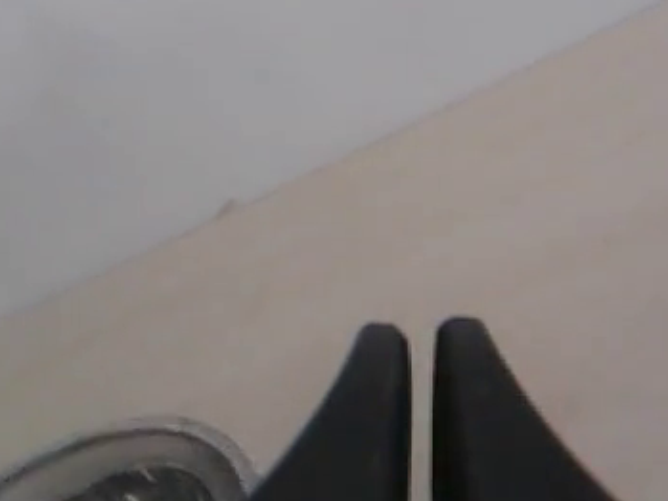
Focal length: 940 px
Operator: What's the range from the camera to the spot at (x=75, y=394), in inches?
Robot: approximately 25.0 inches
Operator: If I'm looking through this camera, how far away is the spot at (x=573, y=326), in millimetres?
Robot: approximately 444 millimetres
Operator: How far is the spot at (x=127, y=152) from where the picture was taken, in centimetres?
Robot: approximately 73.2 centimetres
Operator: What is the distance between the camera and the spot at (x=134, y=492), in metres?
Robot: approximately 0.410 metres
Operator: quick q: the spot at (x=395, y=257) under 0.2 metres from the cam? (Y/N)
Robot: N
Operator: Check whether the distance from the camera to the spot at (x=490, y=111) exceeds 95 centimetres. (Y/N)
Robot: N
